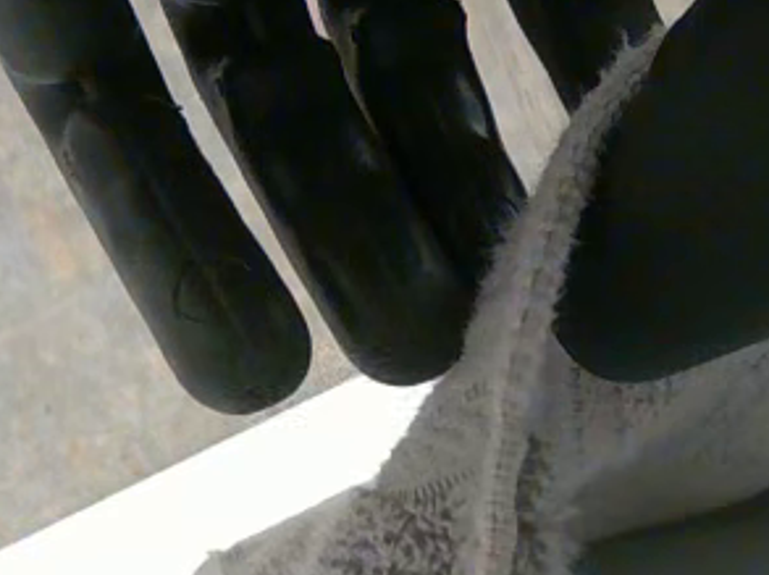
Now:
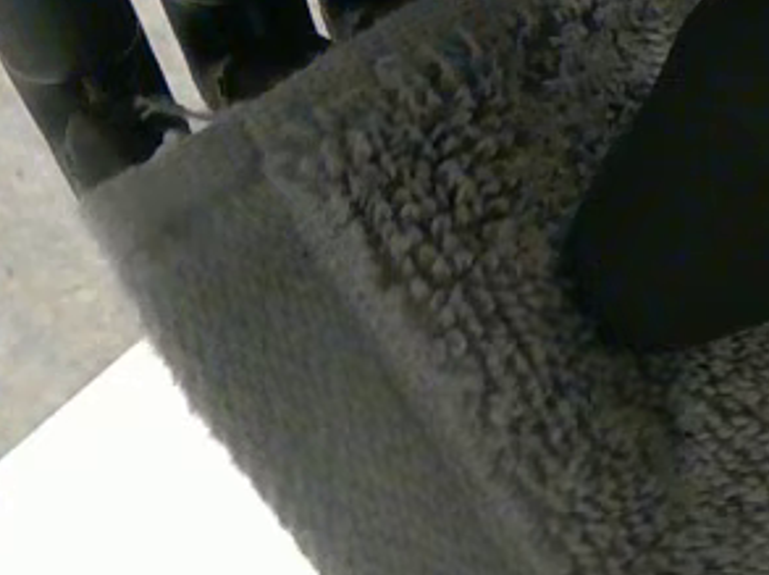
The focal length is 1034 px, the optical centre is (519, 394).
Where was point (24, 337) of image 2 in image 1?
[42, 461]
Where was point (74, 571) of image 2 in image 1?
out of view
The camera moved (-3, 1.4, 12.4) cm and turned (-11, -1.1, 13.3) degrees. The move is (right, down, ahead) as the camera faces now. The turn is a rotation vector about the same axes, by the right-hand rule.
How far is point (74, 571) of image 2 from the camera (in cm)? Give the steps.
In image 1: out of view, so can't triangulate
Depth ~ 38.1 cm
